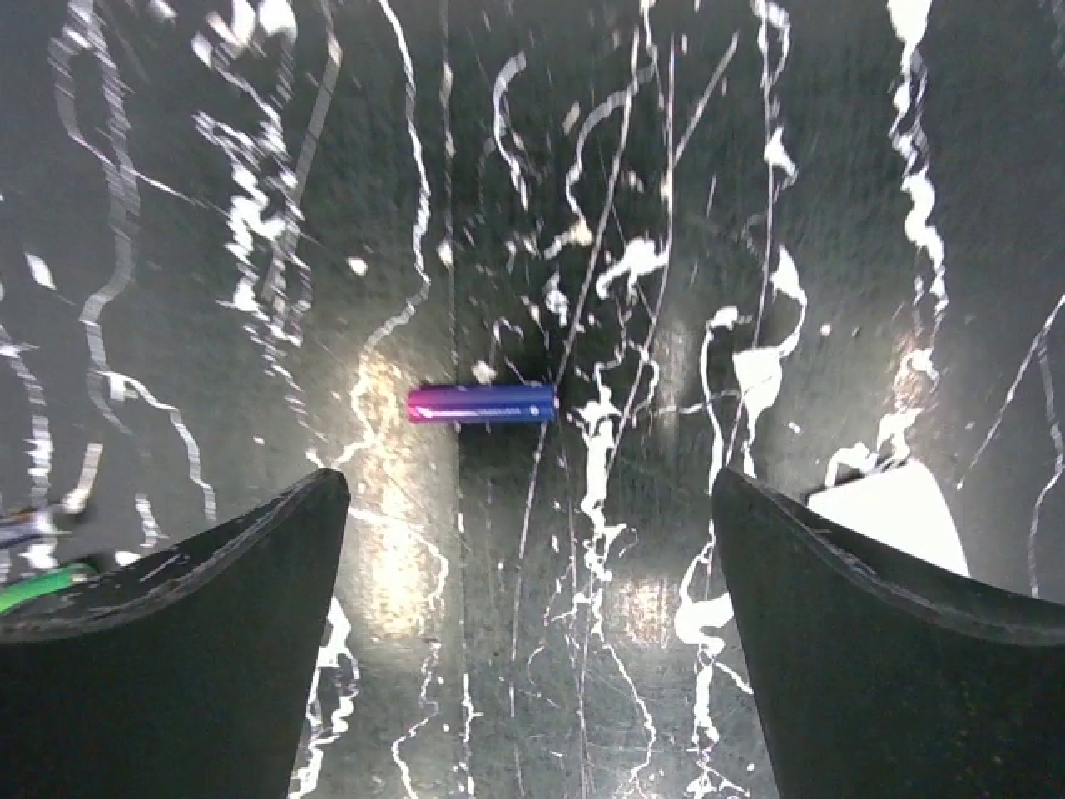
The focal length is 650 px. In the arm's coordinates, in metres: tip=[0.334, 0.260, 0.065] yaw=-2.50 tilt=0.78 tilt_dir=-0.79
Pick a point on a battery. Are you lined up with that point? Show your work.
Battery: at (481, 403)
Spot straight below the gripper: (554, 455)
Offset right in the image ≈ -0.019 m
Offset up in the image ≈ 0.017 m
Image right, in the arm's axes = (cos(yaw), sin(yaw)) = (cos(-2.50), sin(-2.50)) = (-0.801, -0.598)
Image up, in the arm's axes = (-sin(yaw), cos(yaw)) = (0.598, -0.801)
Move = offset right · image right + offset up · image up = -0.019 · (-0.801, -0.598) + 0.017 · (0.598, -0.801) = (0.025, -0.002) m
Goal = tip + move = (0.334, 0.260) + (0.025, -0.002) = (0.359, 0.258) m
Distance to move = √(0.025² + (-0.002)²) = 0.025 m
Lined up (within 0.02 m)? 0.025 ≥ 0.02, so no
